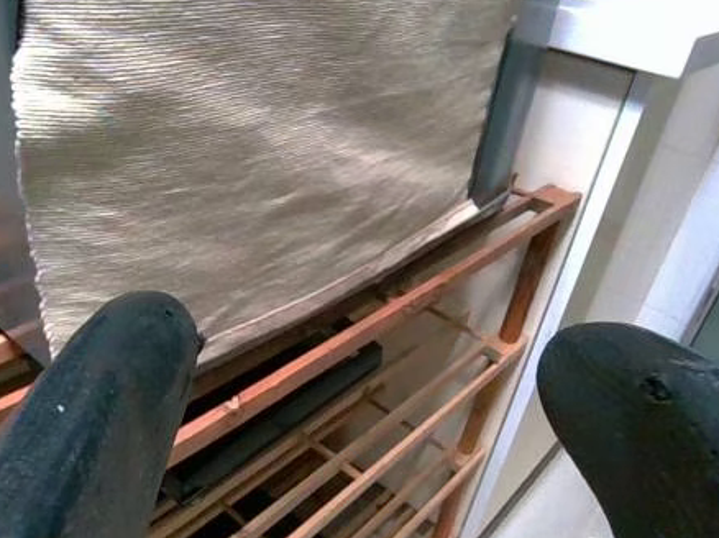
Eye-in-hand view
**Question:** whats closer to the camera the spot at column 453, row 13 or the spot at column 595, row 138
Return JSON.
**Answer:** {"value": "spot at column 453, row 13"}

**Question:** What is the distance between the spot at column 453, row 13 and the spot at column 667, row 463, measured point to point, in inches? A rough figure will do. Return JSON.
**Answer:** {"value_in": 13}

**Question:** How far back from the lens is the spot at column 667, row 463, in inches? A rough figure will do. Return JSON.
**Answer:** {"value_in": 3}

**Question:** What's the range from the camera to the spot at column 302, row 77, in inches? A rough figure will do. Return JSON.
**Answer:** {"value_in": 11}

